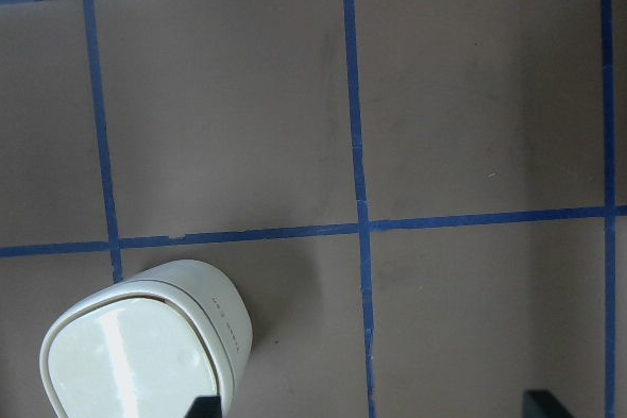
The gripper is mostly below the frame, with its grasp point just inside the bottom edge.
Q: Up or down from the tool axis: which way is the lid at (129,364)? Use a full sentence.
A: For pointing at the lid at (129,364), the required vertical shift in the gripper frame is down.
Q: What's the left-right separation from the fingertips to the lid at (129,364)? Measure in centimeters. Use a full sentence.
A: I need to move sideways to line up with the lid at (129,364), and the move is 16 centimeters to the left.
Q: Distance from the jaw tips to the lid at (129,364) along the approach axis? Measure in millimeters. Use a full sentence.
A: Counting only the direction the gripper points, the lid at (129,364) is ahead of the jaw tips by 189 millimeters.
